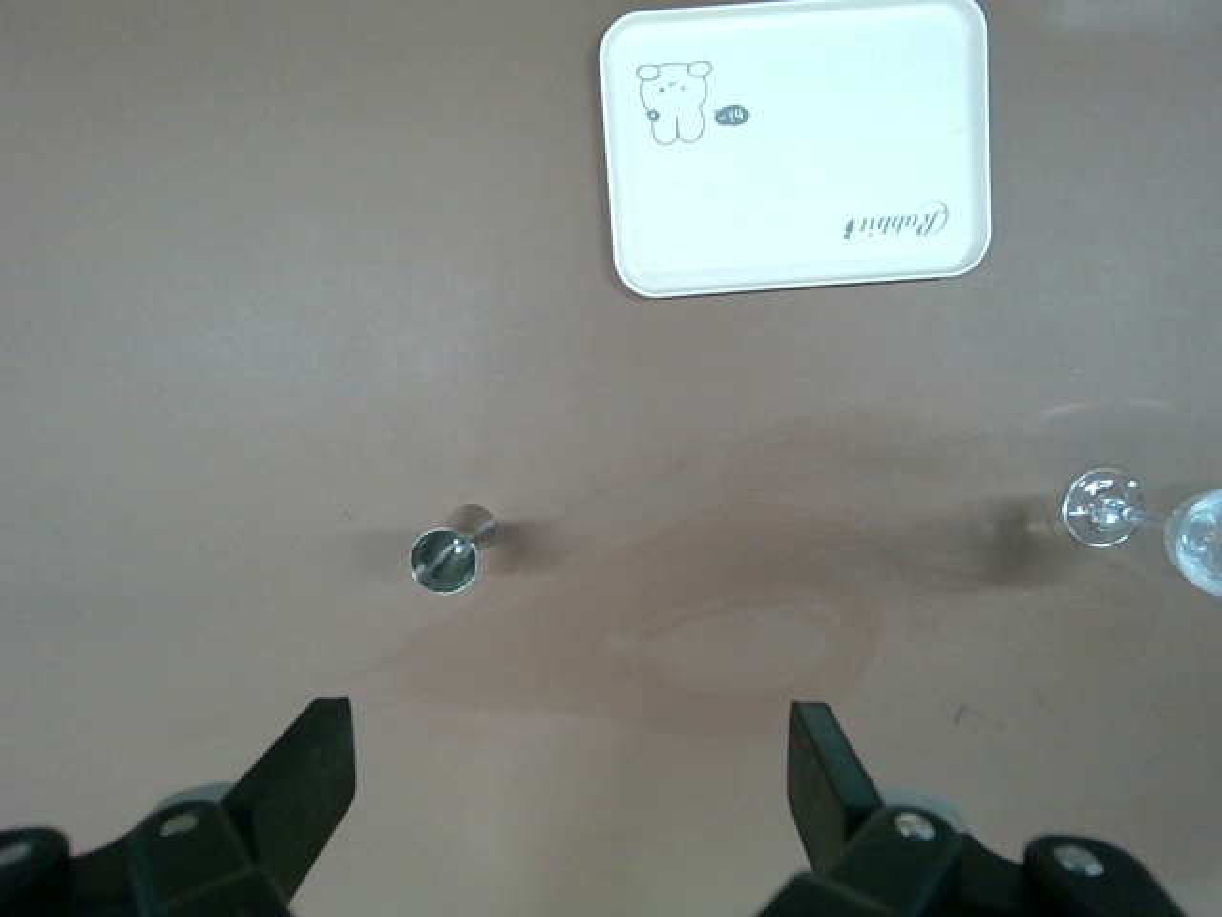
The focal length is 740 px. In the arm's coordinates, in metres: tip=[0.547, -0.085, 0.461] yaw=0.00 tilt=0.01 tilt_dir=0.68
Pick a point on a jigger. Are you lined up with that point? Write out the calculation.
Jigger: at (443, 553)
Where the gripper would land: (599, 496)
Gap right in the image ~ -0.109 m
Gap up in the image ~ -0.024 m
Image right, in the arm's axes = (cos(yaw), sin(yaw)) = (cos(0.00), sin(0.00)) = (1.000, 0.000)
Image up, in the arm's axes = (-sin(yaw), cos(yaw)) = (0.000, 1.000)
Move = gap right * image right + gap up * image up = -0.109 * (1.000, 0.000) + (-0.024) * (0.000, 1.000) = (-0.109, -0.024) m
New position = tip + move = (0.547, -0.085) + (-0.109, -0.024) = (0.438, -0.109) m
Distance to move = sqrt((-0.109)**2 + (-0.024)**2) = 0.112 m
Lined up (within 0.02 m)? 0.112 >= 0.02, so no
